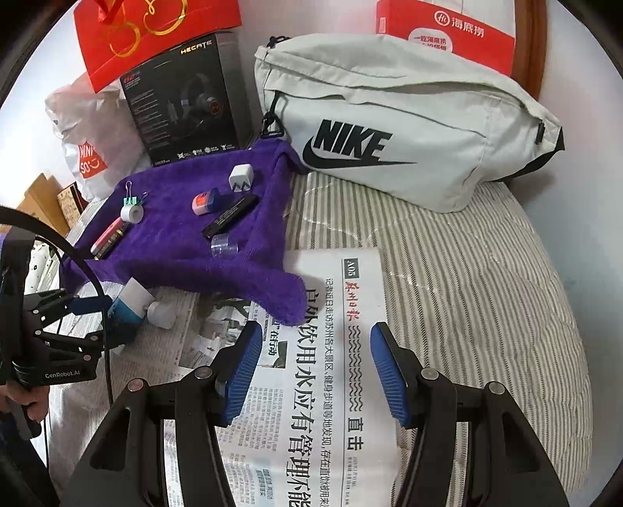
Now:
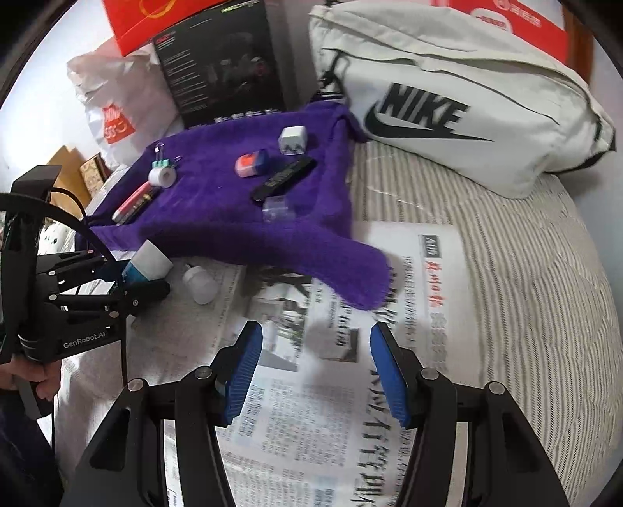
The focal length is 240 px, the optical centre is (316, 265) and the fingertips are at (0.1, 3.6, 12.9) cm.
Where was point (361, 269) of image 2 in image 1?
[285, 294]
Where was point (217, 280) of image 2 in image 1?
[179, 305]
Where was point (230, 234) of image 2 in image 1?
[185, 269]
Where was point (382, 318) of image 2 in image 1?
[306, 331]
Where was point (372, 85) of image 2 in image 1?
[306, 123]
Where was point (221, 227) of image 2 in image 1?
[178, 263]
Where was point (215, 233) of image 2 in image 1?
[174, 268]
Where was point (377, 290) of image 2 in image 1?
[299, 310]
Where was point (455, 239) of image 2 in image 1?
[374, 260]
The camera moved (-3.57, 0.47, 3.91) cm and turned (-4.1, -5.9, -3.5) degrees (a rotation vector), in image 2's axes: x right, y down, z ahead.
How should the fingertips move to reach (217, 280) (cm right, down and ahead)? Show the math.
Match in image 1: (179, 305)
Lens distortion: too large to triangulate
Depth by eye ≈ 18.5 cm
Right of the camera ≈ -8.2 cm
Down from the camera ≈ 1.2 cm
Offset = (right, down, depth) − fingertips = (-8.2, 1.2, 18.5) − (0.1, 3.6, 12.9) = (-8.3, -2.4, 5.6) cm
Between the fingers? no
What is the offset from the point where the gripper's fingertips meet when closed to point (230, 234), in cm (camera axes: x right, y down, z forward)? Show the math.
Match in image 1: (185, 269)
Lens distortion: too large to triangulate
Depth by eye ≈ 16.3 cm
Right of the camera ≈ -6.2 cm
Down from the camera ≈ -2.2 cm
Offset = (right, down, depth) − fingertips = (-6.2, -2.2, 16.3) − (0.1, 3.6, 12.9) = (-6.3, -5.8, 3.4) cm
Between the fingers? no
